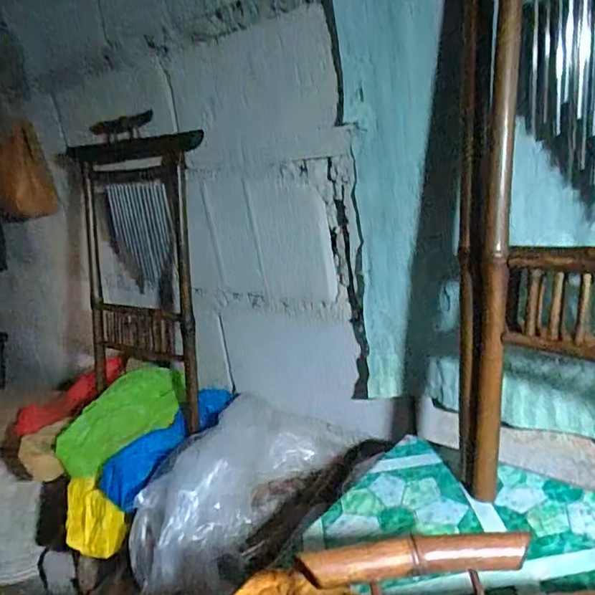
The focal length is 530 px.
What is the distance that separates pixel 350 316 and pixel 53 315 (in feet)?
3.675

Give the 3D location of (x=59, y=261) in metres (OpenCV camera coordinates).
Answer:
(-0.654, -0.099, 1.455)

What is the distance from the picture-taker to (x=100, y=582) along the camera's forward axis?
104.0 centimetres

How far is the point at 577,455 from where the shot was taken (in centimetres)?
63.4

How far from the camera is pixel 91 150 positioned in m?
1.076

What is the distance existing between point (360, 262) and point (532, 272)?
28.4 centimetres

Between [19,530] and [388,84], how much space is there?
1269 mm

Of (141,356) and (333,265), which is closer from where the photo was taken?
(333,265)

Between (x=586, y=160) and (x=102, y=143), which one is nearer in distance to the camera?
(x=586, y=160)

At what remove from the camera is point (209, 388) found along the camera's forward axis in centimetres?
106.2

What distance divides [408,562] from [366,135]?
19.04 inches

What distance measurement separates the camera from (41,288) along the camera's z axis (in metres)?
1.554

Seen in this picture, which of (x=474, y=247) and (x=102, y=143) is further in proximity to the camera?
(x=102, y=143)

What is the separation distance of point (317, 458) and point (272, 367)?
18.9 cm

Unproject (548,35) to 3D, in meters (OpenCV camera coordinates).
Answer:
(0.229, -0.239, 0.484)

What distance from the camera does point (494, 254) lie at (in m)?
0.503

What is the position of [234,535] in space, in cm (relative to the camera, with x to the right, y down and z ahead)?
(-8.3, 31.3, 69.9)

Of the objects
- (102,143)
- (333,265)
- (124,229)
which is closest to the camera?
(333,265)

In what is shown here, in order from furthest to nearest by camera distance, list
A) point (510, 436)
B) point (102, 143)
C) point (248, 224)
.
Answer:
point (102, 143) → point (248, 224) → point (510, 436)

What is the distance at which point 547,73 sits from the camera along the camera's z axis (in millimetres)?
501

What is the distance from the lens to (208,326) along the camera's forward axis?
39.86 inches

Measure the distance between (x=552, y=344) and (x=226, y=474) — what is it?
0.484 metres

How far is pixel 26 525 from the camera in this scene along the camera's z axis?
124.6cm
